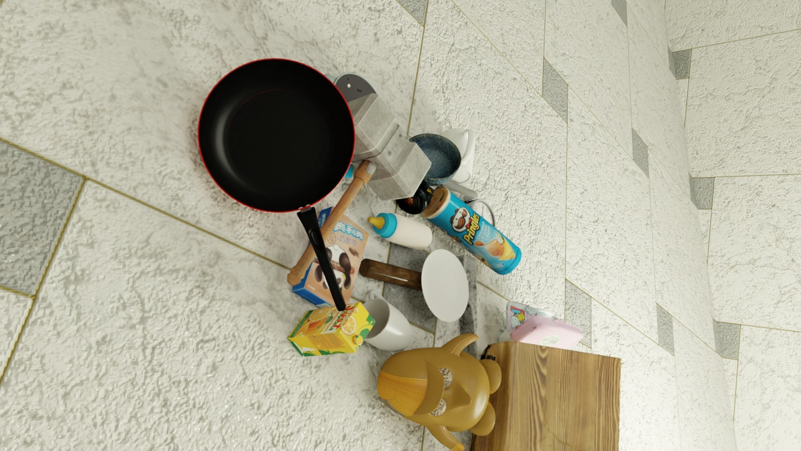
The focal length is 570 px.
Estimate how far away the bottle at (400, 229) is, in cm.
102.2
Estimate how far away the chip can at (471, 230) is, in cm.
114.7
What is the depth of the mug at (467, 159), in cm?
116.8
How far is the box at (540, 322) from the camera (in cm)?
122.3
